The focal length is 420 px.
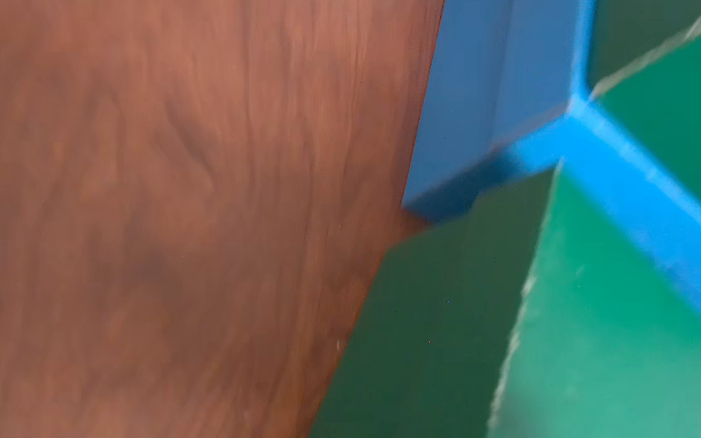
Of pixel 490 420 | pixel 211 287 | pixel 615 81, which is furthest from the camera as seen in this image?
pixel 211 287

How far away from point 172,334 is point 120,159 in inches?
2.76

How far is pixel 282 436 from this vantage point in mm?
193

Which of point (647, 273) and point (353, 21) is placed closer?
point (647, 273)

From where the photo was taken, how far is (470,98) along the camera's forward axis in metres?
0.21

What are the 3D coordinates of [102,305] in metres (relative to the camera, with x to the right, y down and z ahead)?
(-0.095, 0.033, 0.180)

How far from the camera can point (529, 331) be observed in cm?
11.1

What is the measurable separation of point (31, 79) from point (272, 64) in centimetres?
9.5

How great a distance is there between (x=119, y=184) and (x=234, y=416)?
0.10 metres

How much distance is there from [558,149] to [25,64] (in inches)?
7.96

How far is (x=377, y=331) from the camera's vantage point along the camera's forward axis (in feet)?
0.63

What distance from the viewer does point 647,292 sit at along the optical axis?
0.14 meters

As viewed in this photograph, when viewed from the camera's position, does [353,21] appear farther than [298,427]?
Yes

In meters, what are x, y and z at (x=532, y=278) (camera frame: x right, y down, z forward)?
(0.053, 0.016, 0.116)

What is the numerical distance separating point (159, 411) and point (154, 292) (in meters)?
0.05

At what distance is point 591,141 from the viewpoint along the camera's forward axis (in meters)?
0.15

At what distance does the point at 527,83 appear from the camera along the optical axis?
0.541 feet

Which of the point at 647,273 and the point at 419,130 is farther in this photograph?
the point at 419,130

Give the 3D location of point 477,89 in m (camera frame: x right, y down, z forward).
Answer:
(0.062, -0.057, 0.204)

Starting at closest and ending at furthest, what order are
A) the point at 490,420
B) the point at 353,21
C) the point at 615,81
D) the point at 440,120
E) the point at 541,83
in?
the point at 490,420 < the point at 615,81 < the point at 541,83 < the point at 440,120 < the point at 353,21

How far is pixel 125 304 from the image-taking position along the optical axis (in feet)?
0.60

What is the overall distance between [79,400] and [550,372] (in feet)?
0.56

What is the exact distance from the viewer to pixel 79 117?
19.2 cm
